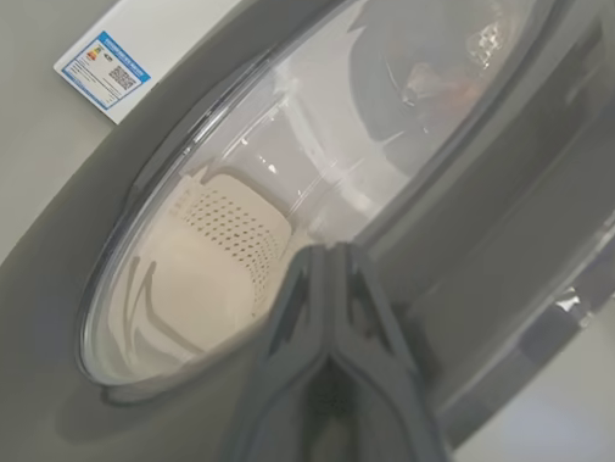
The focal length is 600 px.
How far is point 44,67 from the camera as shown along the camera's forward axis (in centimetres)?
69.7

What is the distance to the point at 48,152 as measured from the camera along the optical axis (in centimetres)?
67.6

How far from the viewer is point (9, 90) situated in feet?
2.172

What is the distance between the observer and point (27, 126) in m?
0.668

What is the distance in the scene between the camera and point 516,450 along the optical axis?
112.9cm

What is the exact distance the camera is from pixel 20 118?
66.5 cm

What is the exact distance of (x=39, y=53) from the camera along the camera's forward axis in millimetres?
695
